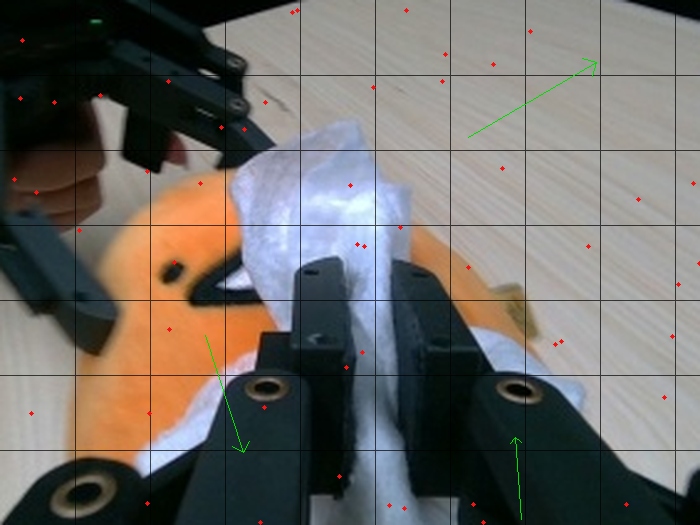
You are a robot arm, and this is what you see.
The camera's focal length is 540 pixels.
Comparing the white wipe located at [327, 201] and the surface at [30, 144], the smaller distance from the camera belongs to the white wipe located at [327, 201].
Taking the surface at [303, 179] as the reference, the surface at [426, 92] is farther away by 268 millimeters.
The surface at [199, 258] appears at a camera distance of 132 millimeters.
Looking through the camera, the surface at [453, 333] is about 79 millimeters away.
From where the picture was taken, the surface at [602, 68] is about 412 millimeters away.
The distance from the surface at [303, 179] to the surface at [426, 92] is 295 millimeters.
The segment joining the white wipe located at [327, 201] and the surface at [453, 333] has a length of 55 millimeters.
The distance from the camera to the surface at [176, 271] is 133 millimeters.
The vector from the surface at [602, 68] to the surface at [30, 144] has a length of 390 millimeters.
